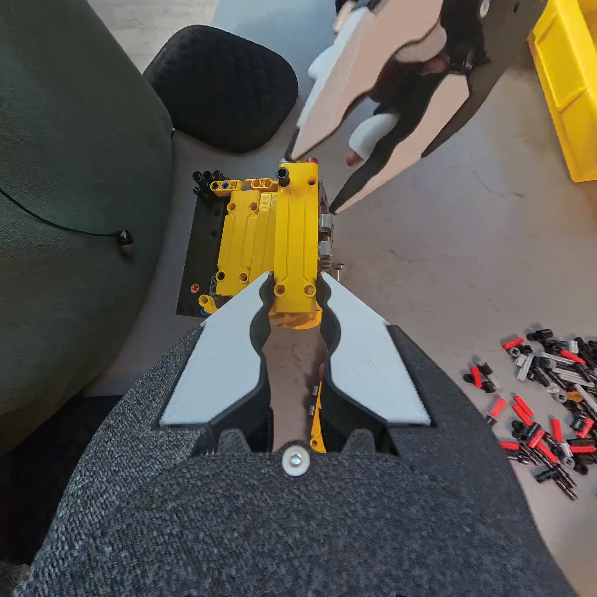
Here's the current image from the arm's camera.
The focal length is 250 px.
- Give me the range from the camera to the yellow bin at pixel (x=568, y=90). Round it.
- I'd estimate 21 cm.
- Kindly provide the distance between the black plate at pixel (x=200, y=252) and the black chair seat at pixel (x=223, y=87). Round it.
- Somewhere around 22 cm.
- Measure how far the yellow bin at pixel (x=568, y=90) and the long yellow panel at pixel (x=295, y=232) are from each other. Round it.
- ~27 cm
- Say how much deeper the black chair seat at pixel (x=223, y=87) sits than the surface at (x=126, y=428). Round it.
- The black chair seat at pixel (x=223, y=87) is 21 cm farther back.
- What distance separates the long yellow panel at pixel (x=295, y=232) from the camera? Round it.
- That's 14 cm.
